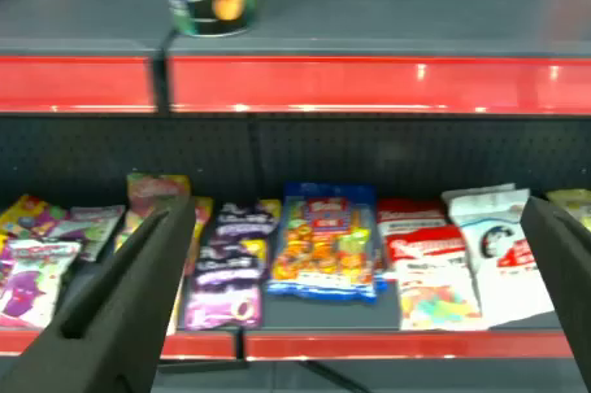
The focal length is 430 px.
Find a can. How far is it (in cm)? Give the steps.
Location: (213, 12)
Endpoints: (172, 12), (253, 12)
Size in pixels = 253 - 172 = 81 px
Real size ≈ 6.3 cm
Distance = focal length · real size / size in pixels = 430 · 6.3 / 81 = 33.4 cm
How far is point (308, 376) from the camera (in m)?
0.97
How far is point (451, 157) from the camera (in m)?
0.76
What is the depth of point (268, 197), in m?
0.81
